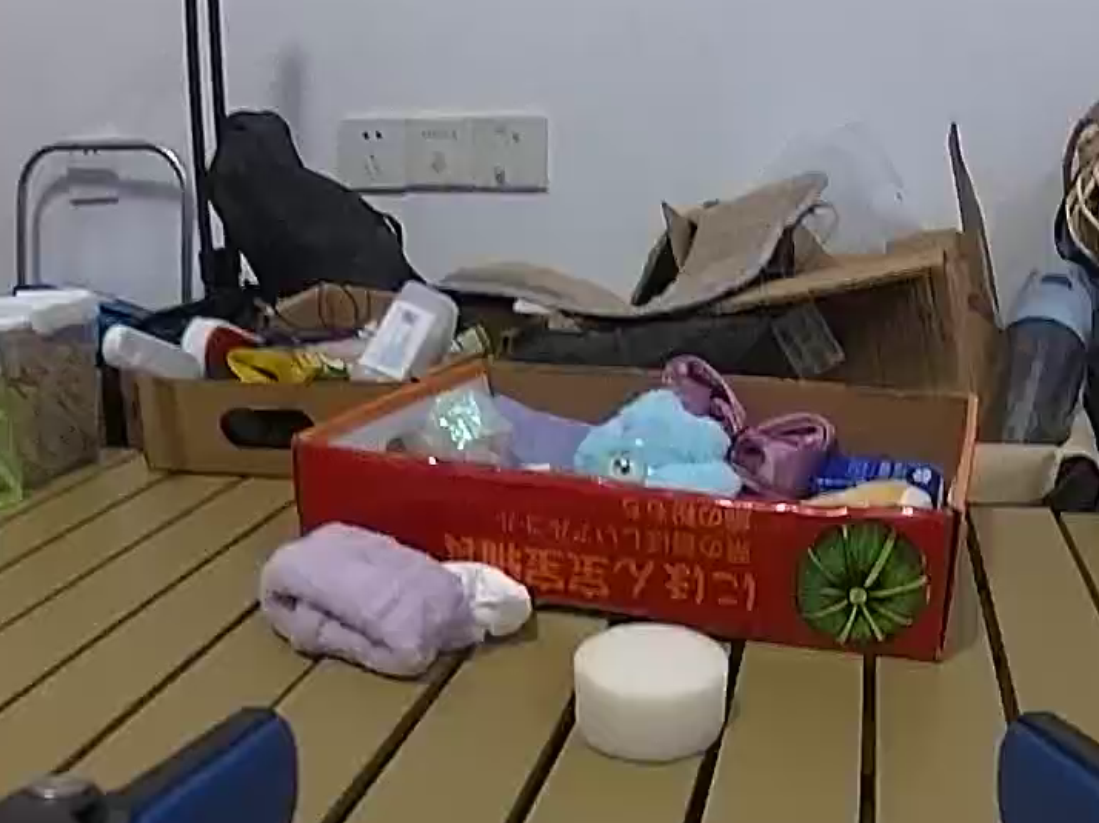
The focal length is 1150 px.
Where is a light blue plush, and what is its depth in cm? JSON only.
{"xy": [650, 440], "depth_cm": 61.7}
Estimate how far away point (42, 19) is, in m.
1.315
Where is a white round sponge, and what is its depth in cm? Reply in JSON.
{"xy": [650, 691], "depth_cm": 41.2}
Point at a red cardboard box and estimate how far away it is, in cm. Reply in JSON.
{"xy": [619, 553], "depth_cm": 51.2}
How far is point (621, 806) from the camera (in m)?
0.382
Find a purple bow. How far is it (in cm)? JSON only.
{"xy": [773, 440], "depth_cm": 66.0}
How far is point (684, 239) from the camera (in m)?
0.991
